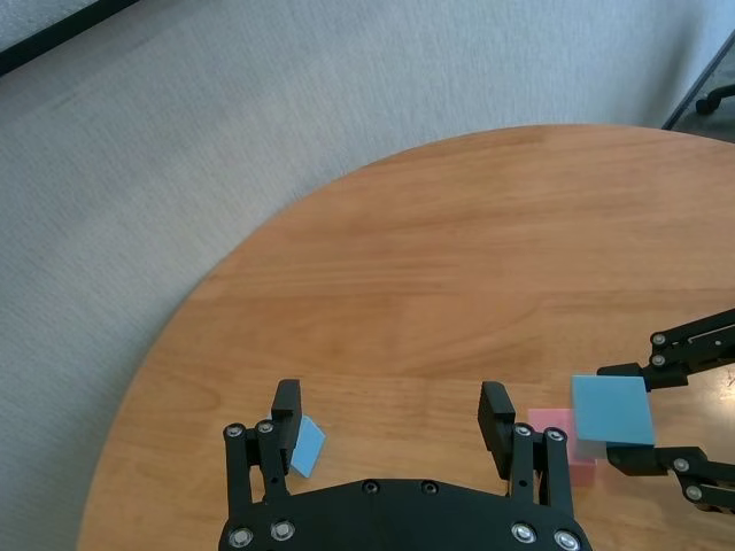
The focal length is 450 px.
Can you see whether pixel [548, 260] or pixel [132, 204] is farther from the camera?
pixel [132, 204]
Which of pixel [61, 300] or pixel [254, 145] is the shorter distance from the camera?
Going with pixel [61, 300].
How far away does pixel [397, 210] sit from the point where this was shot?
453mm or so.
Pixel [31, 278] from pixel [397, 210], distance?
~332mm
